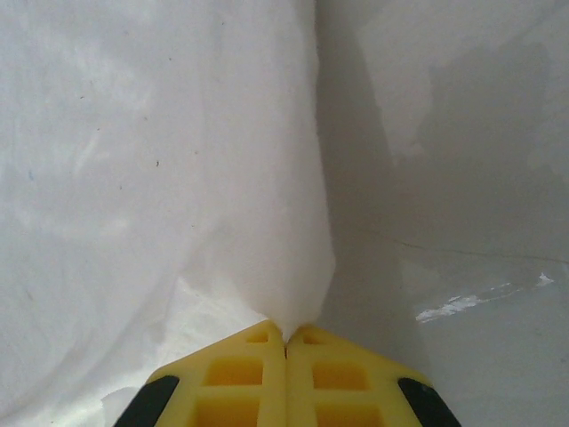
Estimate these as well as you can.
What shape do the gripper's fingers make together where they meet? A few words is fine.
A triangle-like point

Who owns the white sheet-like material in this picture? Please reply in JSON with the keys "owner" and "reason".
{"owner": null, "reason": "The photo doesn't show who owns the material, so I can't tell."}

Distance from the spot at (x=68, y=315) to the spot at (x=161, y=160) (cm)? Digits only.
14.4

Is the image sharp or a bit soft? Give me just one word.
Soft

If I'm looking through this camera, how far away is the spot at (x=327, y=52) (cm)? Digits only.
10.8

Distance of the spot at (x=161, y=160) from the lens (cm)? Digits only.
15.2

